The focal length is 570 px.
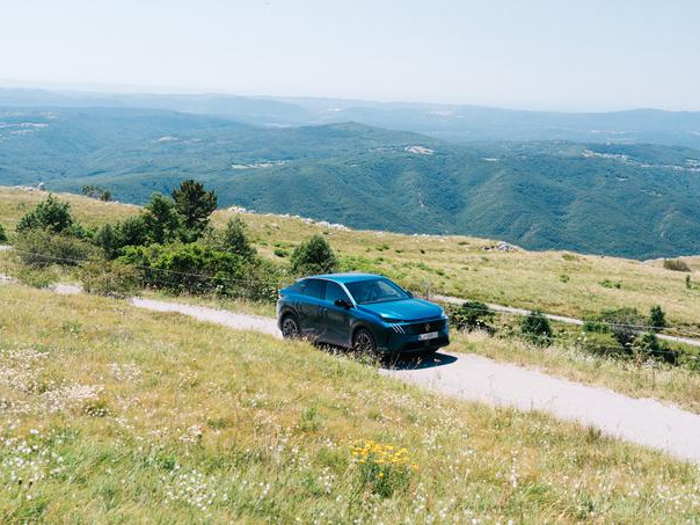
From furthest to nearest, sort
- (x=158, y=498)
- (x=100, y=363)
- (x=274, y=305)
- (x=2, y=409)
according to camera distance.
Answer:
(x=274, y=305) → (x=100, y=363) → (x=2, y=409) → (x=158, y=498)

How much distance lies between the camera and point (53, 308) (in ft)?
47.1

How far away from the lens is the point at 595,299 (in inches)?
2168

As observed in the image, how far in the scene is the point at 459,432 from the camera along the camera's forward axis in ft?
24.2

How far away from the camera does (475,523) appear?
399 cm

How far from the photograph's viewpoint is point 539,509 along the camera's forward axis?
4914 millimetres

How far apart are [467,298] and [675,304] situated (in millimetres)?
22191

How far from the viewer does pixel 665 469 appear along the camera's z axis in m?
6.72

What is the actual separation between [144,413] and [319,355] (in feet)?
18.9

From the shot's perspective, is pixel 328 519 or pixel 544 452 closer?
pixel 328 519

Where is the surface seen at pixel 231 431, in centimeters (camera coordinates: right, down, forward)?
(-135, 192, 652)

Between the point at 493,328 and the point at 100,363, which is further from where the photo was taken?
the point at 493,328

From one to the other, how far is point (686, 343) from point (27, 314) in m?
38.7

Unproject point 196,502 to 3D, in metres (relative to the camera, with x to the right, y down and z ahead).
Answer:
(-1.08, 1.69, 4.05)

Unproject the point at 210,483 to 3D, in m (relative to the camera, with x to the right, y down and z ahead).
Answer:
(-1.10, 1.75, 4.53)

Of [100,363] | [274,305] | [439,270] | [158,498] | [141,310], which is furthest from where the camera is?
[439,270]

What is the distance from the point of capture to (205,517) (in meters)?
3.85

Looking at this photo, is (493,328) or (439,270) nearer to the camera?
(493,328)

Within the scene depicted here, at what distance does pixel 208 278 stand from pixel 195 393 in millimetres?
15558

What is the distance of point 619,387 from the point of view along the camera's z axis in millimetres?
11512

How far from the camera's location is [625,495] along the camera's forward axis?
548cm

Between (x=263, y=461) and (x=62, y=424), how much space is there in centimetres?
219

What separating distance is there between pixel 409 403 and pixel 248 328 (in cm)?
862
